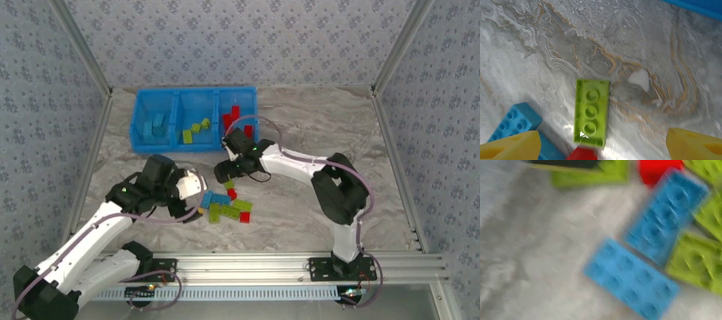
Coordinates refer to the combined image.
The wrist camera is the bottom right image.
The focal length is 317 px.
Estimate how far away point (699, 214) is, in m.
0.224
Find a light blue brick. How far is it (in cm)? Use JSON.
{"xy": [631, 279], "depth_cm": 22.1}
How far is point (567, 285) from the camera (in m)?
0.247
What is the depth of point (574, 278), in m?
0.247
